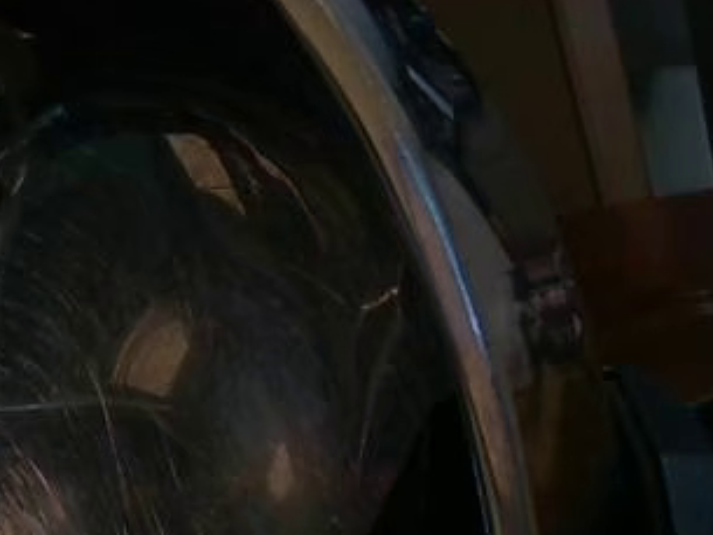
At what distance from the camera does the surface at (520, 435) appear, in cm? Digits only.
6.7
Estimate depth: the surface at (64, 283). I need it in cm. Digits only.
15.5
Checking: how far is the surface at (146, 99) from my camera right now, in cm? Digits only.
13.8
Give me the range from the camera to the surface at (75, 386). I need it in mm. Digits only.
155
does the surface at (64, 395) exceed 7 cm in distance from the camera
Yes
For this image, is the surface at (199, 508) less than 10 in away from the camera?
Yes
